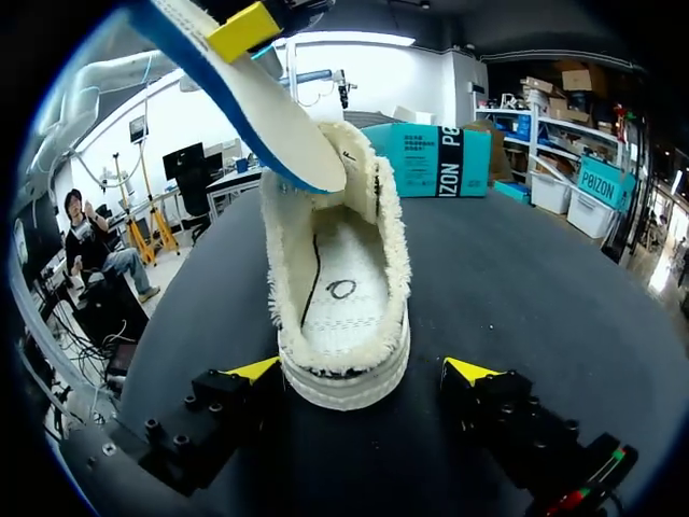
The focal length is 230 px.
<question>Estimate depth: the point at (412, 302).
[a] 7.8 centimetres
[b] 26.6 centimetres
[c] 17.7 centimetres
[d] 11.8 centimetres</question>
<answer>[c] 17.7 centimetres</answer>
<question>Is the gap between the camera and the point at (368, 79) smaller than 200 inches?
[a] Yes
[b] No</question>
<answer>[a] Yes</answer>
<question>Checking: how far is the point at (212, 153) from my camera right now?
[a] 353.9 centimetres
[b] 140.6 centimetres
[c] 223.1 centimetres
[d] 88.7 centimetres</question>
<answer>[c] 223.1 centimetres</answer>
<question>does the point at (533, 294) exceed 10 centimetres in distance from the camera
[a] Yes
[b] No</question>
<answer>[a] Yes</answer>
